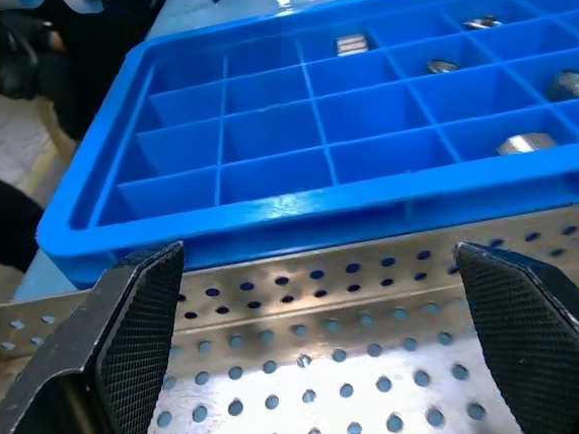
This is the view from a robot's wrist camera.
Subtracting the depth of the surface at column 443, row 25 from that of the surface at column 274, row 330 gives -121 mm.
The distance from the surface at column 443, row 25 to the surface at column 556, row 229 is 201 mm.
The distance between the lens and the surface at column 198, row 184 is 209 mm.
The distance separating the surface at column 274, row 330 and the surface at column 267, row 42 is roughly 225 mm.
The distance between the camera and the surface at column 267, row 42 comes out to 306 mm.
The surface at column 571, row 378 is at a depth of 65 mm.
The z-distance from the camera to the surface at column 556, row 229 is 161 mm.
